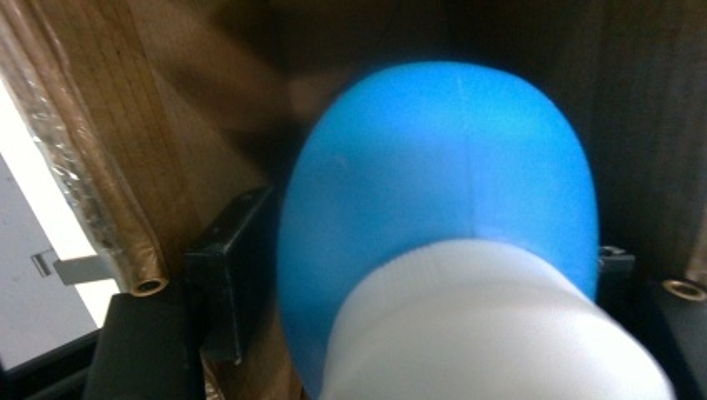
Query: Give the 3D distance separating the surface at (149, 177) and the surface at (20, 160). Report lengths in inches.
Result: 10 inches
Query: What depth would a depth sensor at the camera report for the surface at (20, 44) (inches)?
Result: 2 inches
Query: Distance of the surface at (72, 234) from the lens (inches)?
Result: 10 inches
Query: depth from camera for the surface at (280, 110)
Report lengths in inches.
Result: 7 inches
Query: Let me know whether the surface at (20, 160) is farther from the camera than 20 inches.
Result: no
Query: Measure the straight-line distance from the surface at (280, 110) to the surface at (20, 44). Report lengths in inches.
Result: 5 inches
